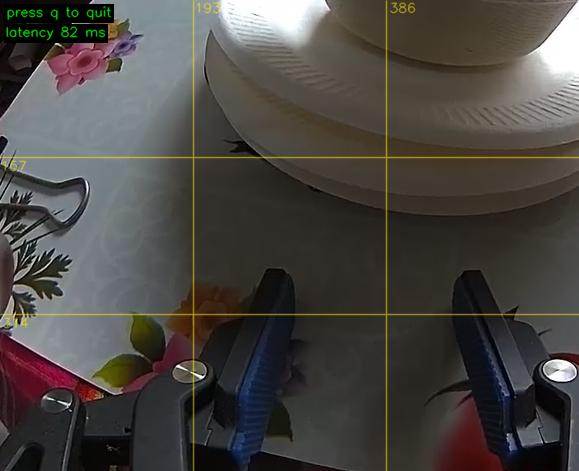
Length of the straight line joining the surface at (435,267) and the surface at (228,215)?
6.8 cm
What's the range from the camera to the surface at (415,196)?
12.2 cm
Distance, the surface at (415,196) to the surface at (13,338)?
14.0 cm
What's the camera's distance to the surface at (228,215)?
15.2 cm
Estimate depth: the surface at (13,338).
13.7 cm
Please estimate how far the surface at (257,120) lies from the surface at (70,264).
8.3 cm
